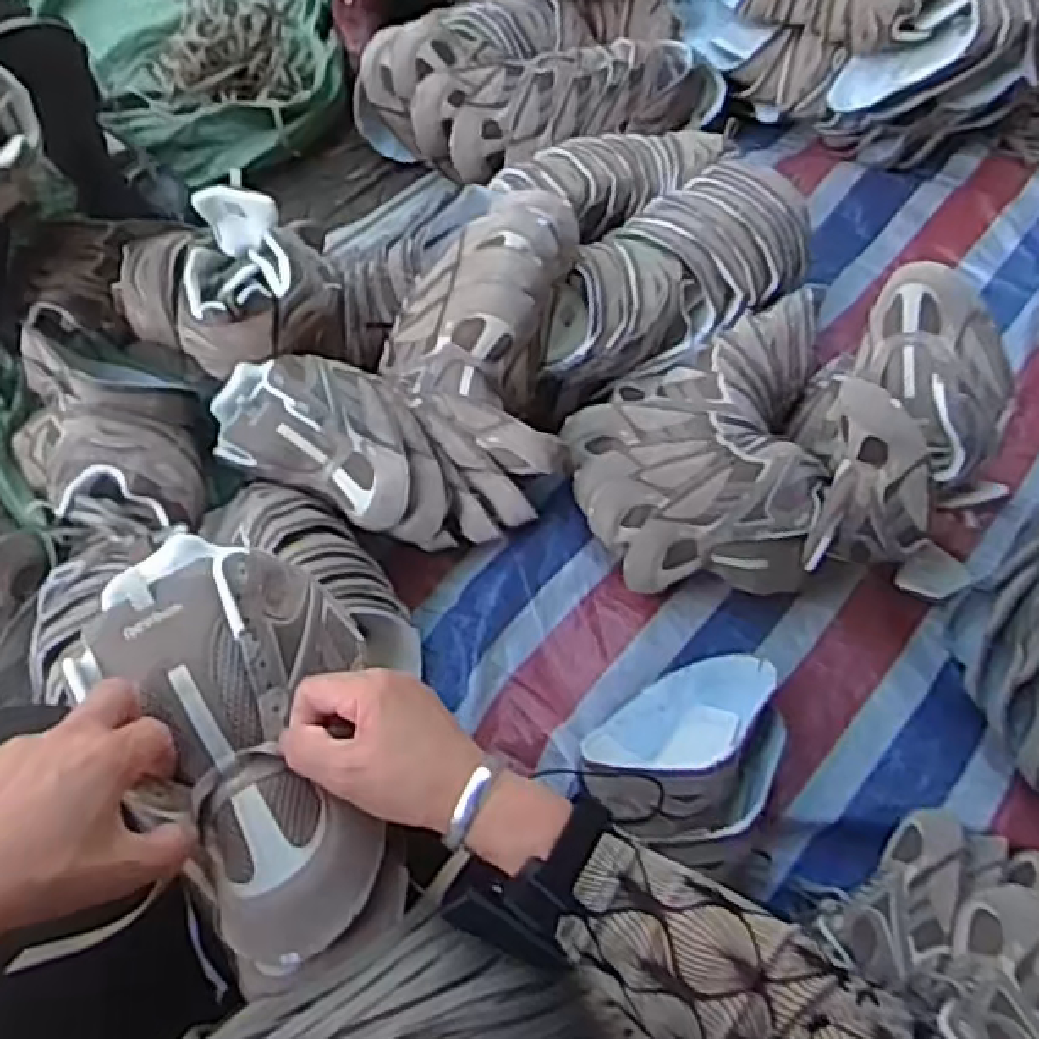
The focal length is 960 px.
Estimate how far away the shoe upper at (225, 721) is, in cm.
51.0
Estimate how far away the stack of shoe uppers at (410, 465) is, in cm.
101.7
